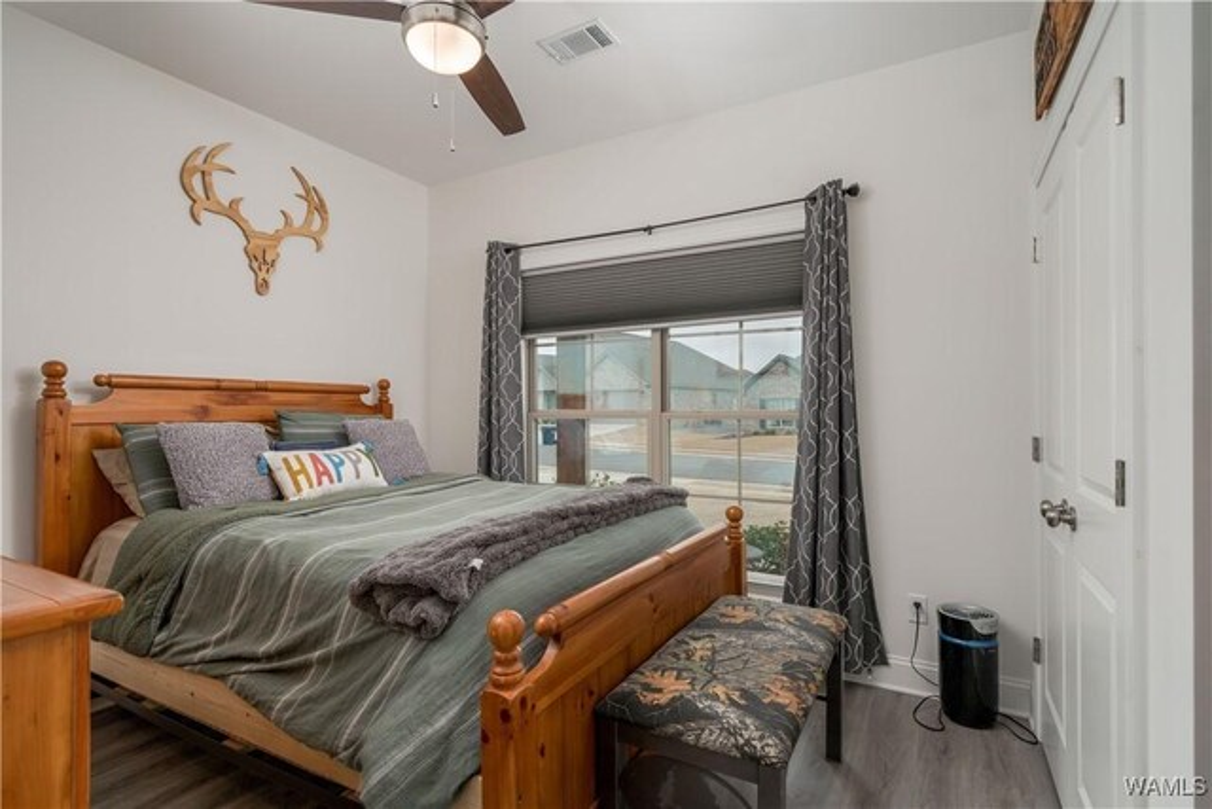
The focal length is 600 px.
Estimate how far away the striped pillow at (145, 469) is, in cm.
236.3
